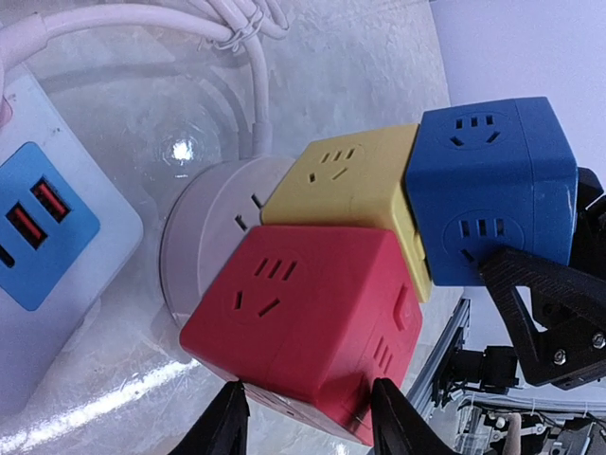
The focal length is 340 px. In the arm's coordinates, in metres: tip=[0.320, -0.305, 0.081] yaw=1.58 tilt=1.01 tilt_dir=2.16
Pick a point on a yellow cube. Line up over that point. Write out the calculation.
Yellow cube: at (344, 182)
Going straight down, the gripper lands at: (307, 394)
Offset right in the image ≈ 0.034 m
Offset up in the image ≈ 0.069 m
Image right, in the arm's axes = (cos(yaw), sin(yaw)) = (cos(1.58), sin(1.58)) = (-0.009, 1.000)
Image up, in the arm's axes = (-sin(yaw), cos(yaw)) = (-1.000, -0.009)
Move = offset right × image right + offset up × image up = 0.034 × (-0.009, 1.000) + 0.069 × (-1.000, -0.009) = (-0.069, 0.033) m
Goal = tip + move = (0.320, -0.305) + (-0.069, 0.033) = (0.251, -0.272) m
Distance to move = √((-0.069)² + 0.033²) = 0.076 m
Lined up before moving (within 0.02 m)? 0.076 ≥ 0.02, so no
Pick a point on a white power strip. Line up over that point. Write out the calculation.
White power strip: at (60, 260)
Going straight down, the gripper lands at: (307, 394)
Offset right in the image ≈ -0.057 m
Offset up in the image ≈ 0.044 m
Image right, in the arm's axes = (cos(yaw), sin(yaw)) = (cos(1.58), sin(1.58)) = (-0.009, 1.000)
Image up, in the arm's axes = (-sin(yaw), cos(yaw)) = (-1.000, -0.009)
Move = offset right × image right + offset up × image up = -0.057 × (-0.009, 1.000) + 0.044 × (-1.000, -0.009) = (-0.043, -0.057) m
Goal = tip + move = (0.320, -0.305) + (-0.043, -0.057) = (0.277, -0.362) m
Distance to move = √((-0.043)² + (-0.057)²) = 0.071 m
Lined up before moving (within 0.02 m)? 0.071 ≥ 0.02, so no
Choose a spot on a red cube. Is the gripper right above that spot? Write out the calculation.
Red cube: at (310, 313)
Going straight down, the gripper lands at: (307, 394)
Offset right in the image ≈ -0.003 m
Offset up in the image ≈ 0.028 m
Image right, in the arm's axes = (cos(yaw), sin(yaw)) = (cos(1.58), sin(1.58)) = (-0.009, 1.000)
Image up, in the arm's axes = (-sin(yaw), cos(yaw)) = (-1.000, -0.009)
Move = offset right × image right + offset up × image up = -0.003 × (-0.009, 1.000) + 0.028 × (-1.000, -0.009) = (-0.028, -0.003) m
Goal = tip + move = (0.320, -0.305) + (-0.028, -0.003) = (0.292, -0.308) m
Distance to move = √((-0.028)² + (-0.003)²) = 0.028 m
Lined up (within 0.02 m)? 0.028 ≥ 0.02, so no
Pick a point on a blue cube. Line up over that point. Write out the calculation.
Blue cube: at (490, 177)
Going straight down, the gripper lands at: (307, 394)
Offset right in the image ≈ 0.037 m
Offset up in the image ≈ 0.066 m
Image right, in the arm's axes = (cos(yaw), sin(yaw)) = (cos(1.58), sin(1.58)) = (-0.009, 1.000)
Image up, in the arm's axes = (-sin(yaw), cos(yaw)) = (-1.000, -0.009)
Move = offset right × image right + offset up × image up = 0.037 × (-0.009, 1.000) + 0.066 × (-1.000, -0.009) = (-0.066, 0.036) m
Goal = tip + move = (0.320, -0.305) + (-0.066, 0.036) = (0.254, -0.269) m
Distance to move = √((-0.066)² + 0.036²) = 0.075 m
Lined up before moving (within 0.02 m)? 0.075 ≥ 0.02, so no
